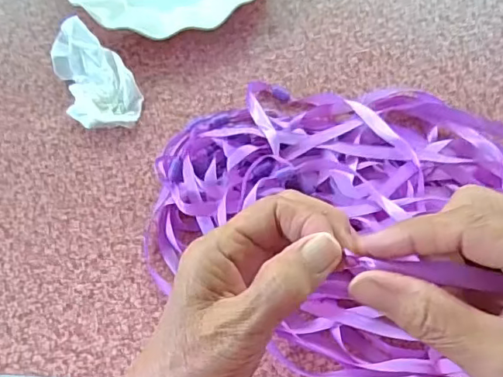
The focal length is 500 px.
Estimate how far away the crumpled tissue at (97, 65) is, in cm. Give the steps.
Edge pixels: (52, 43), (134, 124)
Real size ≈ 9.6 cm
Size in the image = √((134 - 52)² + (124 - 43)²) = 115 px
Distance = focal length × real size / size in the image = 500 × 9.6 / 115 = 41.7 cm
